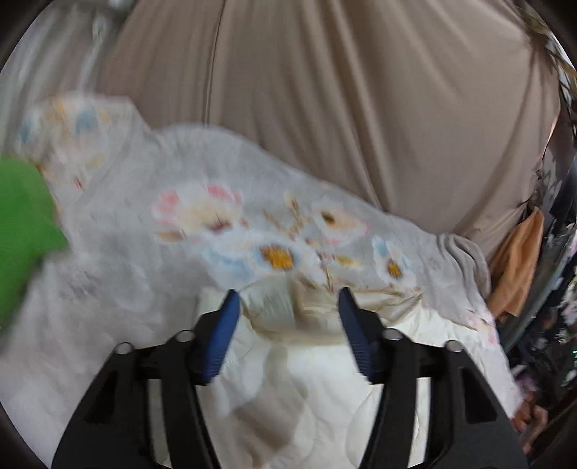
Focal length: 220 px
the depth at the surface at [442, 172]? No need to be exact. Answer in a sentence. From where the picture was taken, the surface at [442, 172] is about 58 cm away.
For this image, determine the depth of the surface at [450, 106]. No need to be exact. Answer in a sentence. The camera is separated from the surface at [450, 106] by 43 cm.
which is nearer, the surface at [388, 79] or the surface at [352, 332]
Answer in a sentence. When the surface at [388, 79] and the surface at [352, 332] are compared by distance to the camera, the closer is the surface at [352, 332].
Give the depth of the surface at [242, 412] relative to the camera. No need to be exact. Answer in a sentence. Relative to the camera, the surface at [242, 412] sits at a depth of 17 cm.
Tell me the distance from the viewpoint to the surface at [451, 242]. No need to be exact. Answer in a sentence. By my estimate, the surface at [451, 242] is 69 cm from the camera.
